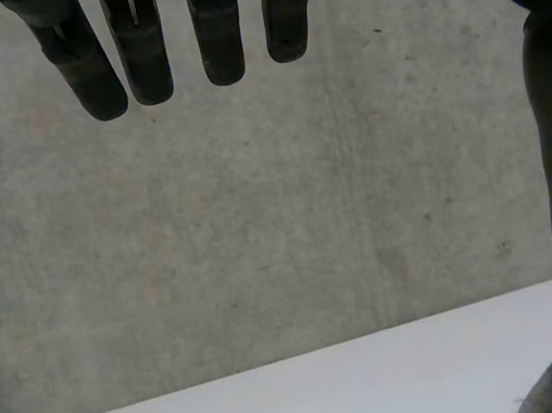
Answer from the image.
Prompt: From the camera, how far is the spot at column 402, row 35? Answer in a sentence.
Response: It's roughly 27.0 inches from the lens.

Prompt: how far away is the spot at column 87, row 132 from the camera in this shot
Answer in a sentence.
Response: The spot at column 87, row 132 sits about 25.6 inches away.

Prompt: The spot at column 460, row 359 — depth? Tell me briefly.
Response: Estimated at 23.4 inches.

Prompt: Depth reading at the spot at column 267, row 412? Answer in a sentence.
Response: Its depth is about 23.1 inches.

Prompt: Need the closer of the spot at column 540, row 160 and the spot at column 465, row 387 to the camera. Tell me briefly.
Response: Looks like the spot at column 465, row 387.

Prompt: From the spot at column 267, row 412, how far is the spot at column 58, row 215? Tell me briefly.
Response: Best guess: 14.5 inches.

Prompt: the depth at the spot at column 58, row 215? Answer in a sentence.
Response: Its depth is about 25.8 inches.

